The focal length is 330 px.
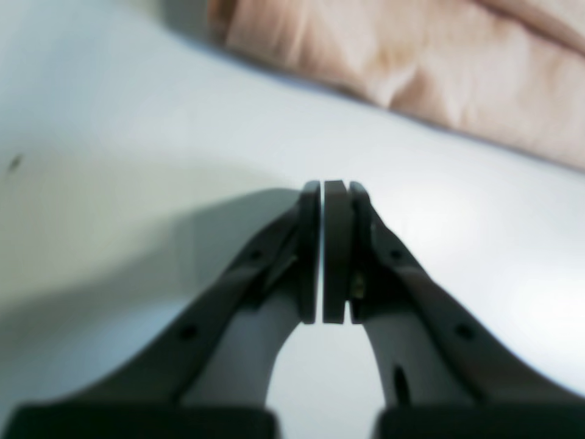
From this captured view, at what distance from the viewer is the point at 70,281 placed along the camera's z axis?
11.4 cm

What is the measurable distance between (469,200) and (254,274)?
11.1 cm

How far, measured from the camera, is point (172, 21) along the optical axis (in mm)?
119

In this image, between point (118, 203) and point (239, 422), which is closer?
point (239, 422)

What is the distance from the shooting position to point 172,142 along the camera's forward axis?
0.119m

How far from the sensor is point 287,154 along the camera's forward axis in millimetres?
126

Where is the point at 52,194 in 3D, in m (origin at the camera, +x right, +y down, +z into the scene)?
(-0.075, -0.008, 0.113)

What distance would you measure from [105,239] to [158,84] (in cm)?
5.5

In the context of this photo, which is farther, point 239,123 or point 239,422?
point 239,123

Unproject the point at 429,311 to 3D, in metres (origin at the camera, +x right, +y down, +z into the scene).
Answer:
(0.027, 0.018, 0.063)

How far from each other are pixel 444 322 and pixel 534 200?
13.0cm

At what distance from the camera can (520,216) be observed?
0.148 meters

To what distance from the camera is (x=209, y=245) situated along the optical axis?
12.1 centimetres

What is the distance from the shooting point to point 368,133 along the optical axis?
0.132 m

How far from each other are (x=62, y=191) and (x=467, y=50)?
16.2cm

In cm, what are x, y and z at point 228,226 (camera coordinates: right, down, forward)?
(-2.2, 0.3, 12.2)

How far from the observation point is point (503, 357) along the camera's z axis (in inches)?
2.06

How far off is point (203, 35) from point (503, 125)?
0.131 metres

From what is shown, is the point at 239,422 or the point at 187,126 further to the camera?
the point at 187,126

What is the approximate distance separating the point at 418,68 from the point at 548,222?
0.102m

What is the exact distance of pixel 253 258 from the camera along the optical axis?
0.085 m
